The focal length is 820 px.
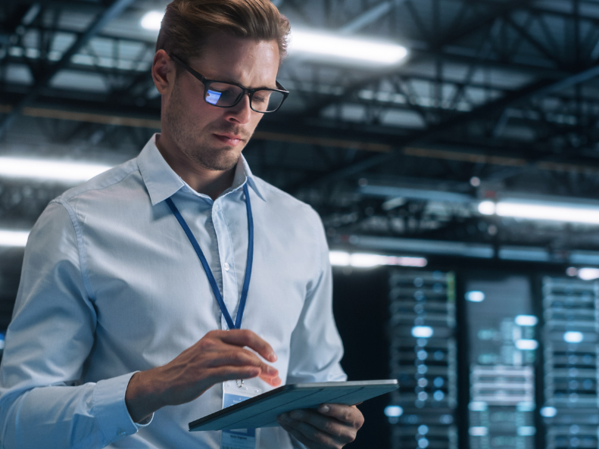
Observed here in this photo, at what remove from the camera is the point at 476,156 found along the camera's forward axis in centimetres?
1429

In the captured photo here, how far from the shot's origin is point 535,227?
66.0ft

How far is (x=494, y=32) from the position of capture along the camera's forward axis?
33.7 feet

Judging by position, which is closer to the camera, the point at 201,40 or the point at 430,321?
the point at 201,40

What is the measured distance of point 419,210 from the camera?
59.1 ft

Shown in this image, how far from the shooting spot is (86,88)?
474 inches

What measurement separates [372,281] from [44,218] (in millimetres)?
5452

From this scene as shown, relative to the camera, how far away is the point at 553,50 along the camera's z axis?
10.3 meters

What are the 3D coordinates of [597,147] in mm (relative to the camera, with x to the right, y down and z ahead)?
(5081, -1315, 14104)

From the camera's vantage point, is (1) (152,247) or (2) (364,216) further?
(2) (364,216)

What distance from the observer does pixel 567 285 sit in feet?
23.8

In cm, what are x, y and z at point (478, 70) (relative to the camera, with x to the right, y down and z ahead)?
(258, -221, 1189)

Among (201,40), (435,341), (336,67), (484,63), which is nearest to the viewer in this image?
(201,40)

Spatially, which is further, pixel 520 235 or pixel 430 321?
pixel 520 235

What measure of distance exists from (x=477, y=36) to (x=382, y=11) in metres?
2.01

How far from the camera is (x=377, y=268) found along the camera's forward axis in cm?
655

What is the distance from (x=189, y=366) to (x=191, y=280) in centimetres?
25

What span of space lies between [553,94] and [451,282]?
6.99 m

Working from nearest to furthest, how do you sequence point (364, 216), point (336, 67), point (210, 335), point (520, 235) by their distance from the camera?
point (210, 335) → point (336, 67) → point (364, 216) → point (520, 235)

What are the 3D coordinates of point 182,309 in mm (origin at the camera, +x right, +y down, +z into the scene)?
(-176, 128, 1227)

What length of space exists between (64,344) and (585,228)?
20661 millimetres

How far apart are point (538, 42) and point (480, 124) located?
4850mm

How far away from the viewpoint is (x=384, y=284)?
6.53 metres
